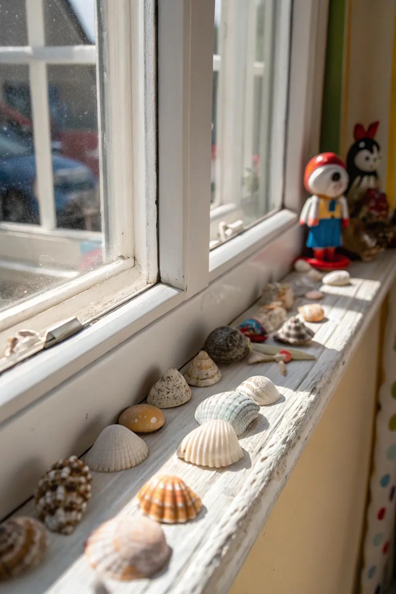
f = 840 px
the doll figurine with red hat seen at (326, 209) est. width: 48 millimetres.
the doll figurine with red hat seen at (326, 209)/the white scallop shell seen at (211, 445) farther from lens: The doll figurine with red hat.
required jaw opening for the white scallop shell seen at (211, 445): 39 millimetres.
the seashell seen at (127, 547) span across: 46 millimetres.
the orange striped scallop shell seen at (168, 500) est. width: 38 millimetres.
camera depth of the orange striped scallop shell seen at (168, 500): 497 millimetres.
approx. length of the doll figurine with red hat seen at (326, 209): 125 millimetres.
